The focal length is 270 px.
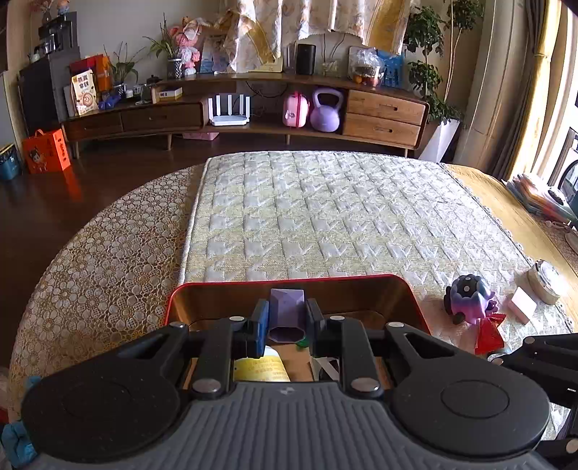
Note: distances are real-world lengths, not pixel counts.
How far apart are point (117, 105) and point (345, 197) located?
174.0 cm

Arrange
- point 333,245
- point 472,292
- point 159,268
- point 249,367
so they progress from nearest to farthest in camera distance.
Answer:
point 249,367 → point 472,292 → point 159,268 → point 333,245

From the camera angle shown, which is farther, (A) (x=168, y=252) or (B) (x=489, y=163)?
(B) (x=489, y=163)

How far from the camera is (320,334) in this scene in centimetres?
10.5

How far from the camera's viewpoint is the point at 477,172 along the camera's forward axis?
1.749 feet

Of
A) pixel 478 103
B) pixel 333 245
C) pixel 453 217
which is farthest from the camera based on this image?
pixel 478 103

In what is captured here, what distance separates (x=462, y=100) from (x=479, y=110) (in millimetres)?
156

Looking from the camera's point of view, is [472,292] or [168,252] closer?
[472,292]

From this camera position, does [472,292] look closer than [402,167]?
Yes

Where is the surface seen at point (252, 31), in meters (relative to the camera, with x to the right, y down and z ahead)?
(-0.198, -1.234, 1.241)

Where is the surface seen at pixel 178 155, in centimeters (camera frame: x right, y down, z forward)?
(-65.6, -52.3, 151.4)

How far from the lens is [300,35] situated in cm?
122.4

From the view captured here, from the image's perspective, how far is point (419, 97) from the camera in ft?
4.57

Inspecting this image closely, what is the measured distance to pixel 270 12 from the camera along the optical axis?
1.15 meters

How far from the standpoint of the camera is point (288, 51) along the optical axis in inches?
54.57

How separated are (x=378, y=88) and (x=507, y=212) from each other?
1301 mm

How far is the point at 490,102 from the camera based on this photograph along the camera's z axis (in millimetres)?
1183

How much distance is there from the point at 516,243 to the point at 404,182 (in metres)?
0.24

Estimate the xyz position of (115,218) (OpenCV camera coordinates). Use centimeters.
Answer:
(-24.5, -3.2, 33.3)

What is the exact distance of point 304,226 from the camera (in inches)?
13.21

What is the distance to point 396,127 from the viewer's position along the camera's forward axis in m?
1.43

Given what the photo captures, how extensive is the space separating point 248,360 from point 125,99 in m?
1.97

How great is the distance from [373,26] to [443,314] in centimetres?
172.2
